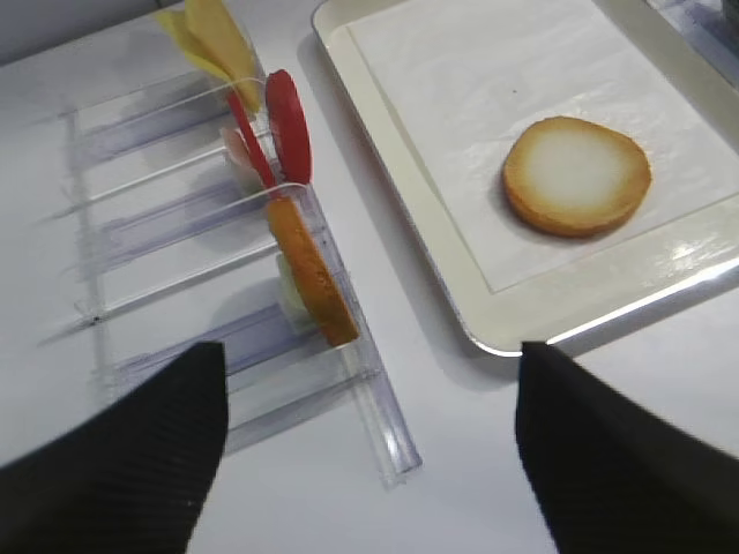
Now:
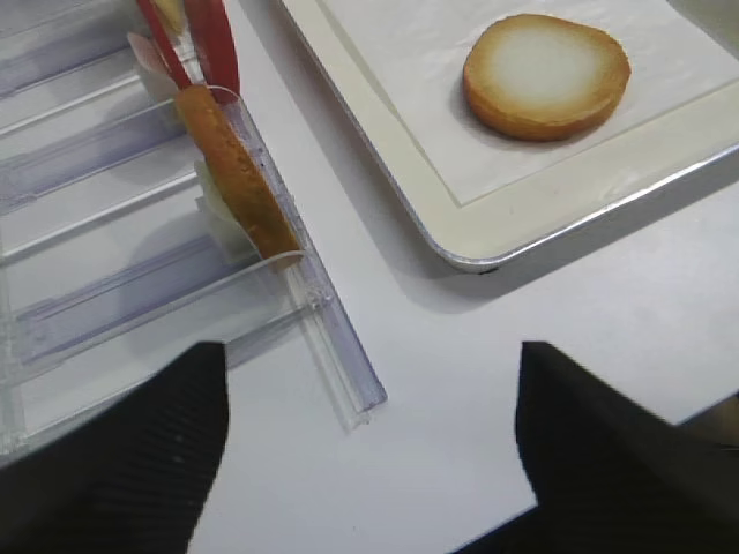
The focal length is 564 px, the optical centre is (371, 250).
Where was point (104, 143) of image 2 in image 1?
[190, 211]
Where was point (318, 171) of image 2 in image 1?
[371, 250]
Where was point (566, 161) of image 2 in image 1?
[588, 258]
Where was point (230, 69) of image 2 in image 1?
[305, 162]
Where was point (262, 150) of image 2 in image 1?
[324, 228]
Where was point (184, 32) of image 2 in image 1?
[260, 109]
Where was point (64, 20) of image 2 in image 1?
[153, 89]
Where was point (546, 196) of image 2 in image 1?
[569, 291]
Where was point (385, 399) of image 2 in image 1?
[420, 464]
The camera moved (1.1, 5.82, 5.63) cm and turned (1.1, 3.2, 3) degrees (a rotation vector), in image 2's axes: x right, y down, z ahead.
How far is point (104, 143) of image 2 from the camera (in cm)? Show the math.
Match in image 1: (190, 211)
Lens distortion: small
With the camera's turn undone = (190, 211) rotated by (-1.1, -3.2, -3) degrees = (153, 232)
Disparity in y = 232 − 143 = 89 px
Pixels from centre = 232 − 250 = -18 px
Depth = (focal length × move down − pixels from centre × move ahead) / disparity = (564 × 5.82 − (-18) × 5.63) / 89 = (3282.48 − (-101.34)) / 89 = 3383.82 / 89 = 38.0 cm
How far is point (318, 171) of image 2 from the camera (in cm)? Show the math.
Match in image 1: (371, 250)
Lens distortion: small
With the camera's turn undone = (371, 250) rotated by (-1.1, -3.2, -3) degrees = (340, 262)
Disparity in y = 262 − 171 = 91 px
Pixels from centre = 262 − 250 = 12 px
Depth = (focal length × move down − pixels from centre × move ahead) / disparity = (564 × 5.82 − 12 × 5.63) / 91 = (3282.48 − 67.56) / 91 = 3214.92 / 91 = 35.3 cm
